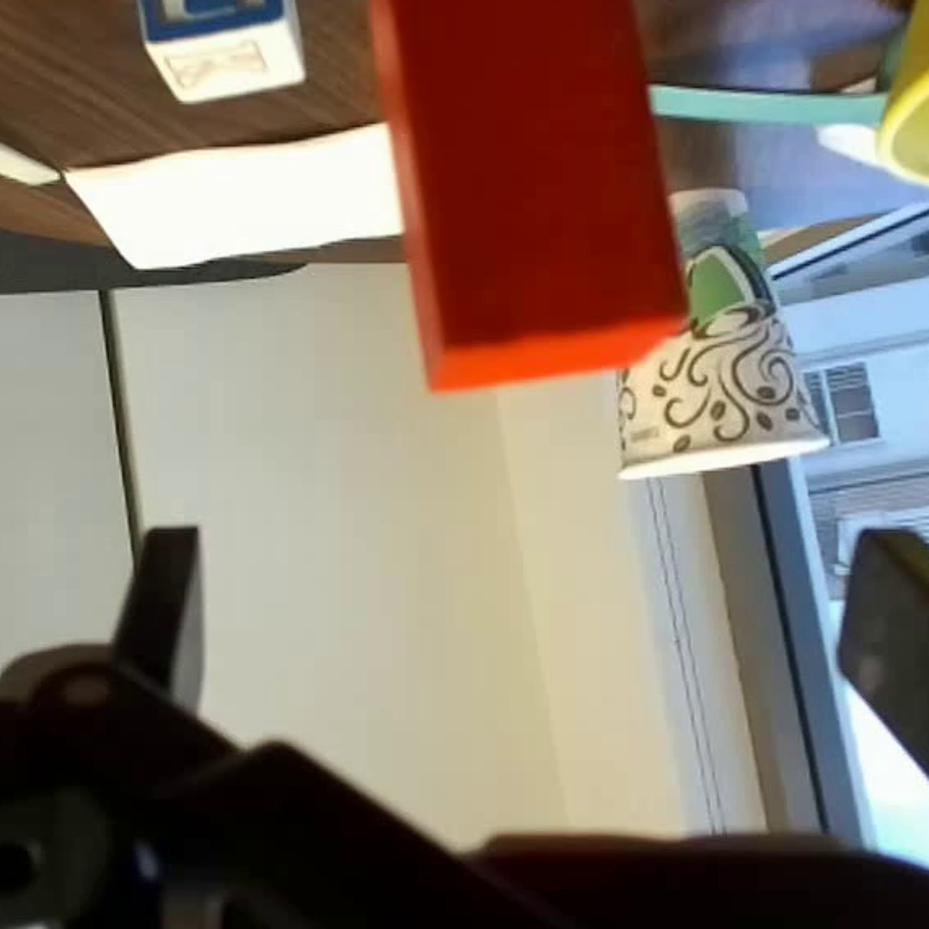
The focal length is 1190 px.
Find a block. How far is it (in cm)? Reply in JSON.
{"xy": [502, 7], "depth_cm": 14.3}
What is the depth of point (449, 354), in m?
0.14
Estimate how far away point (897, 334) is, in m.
3.40
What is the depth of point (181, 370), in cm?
176.5
